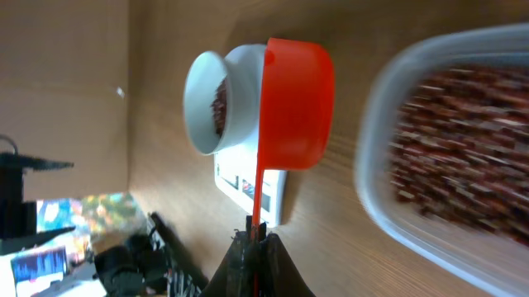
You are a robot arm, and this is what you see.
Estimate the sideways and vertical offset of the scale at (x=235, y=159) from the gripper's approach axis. left 40 mm / down 104 mm
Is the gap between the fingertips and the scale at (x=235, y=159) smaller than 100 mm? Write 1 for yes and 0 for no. 0
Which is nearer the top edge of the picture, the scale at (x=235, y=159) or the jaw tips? the scale at (x=235, y=159)
